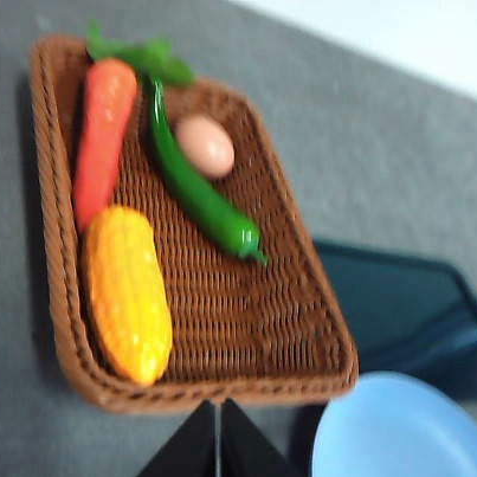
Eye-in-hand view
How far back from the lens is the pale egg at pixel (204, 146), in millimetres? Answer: 443 mm
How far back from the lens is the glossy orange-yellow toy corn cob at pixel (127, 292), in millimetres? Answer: 292 mm
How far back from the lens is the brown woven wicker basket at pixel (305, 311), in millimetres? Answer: 390 mm
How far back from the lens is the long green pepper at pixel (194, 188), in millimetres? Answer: 421 mm
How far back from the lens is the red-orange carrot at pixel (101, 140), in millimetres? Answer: 374 mm
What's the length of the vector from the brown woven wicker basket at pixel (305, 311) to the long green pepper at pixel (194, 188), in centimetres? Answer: 13.0 cm
